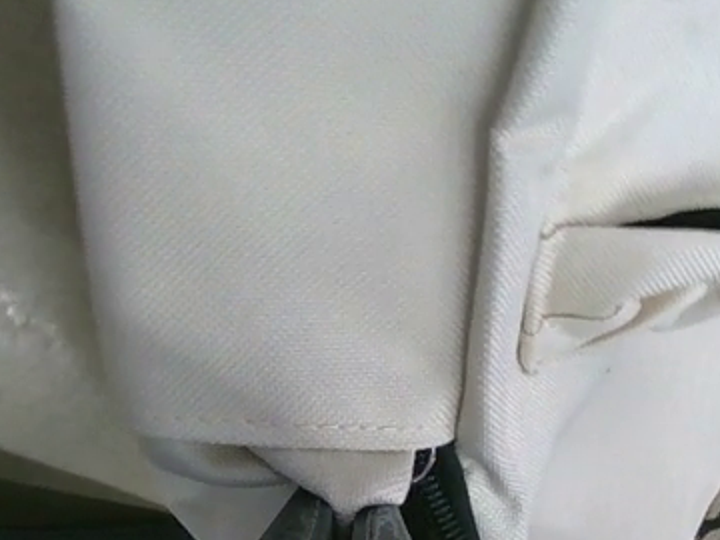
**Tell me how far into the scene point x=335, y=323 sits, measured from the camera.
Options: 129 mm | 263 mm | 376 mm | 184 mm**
129 mm

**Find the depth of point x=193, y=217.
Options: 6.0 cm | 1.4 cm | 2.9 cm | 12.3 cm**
12.3 cm

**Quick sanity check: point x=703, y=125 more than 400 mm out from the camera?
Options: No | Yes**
No

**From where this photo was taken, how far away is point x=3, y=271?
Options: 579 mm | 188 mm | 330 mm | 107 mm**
188 mm

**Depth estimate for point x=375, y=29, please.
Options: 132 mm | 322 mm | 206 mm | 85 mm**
132 mm

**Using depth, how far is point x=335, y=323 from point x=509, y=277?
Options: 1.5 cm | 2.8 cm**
2.8 cm

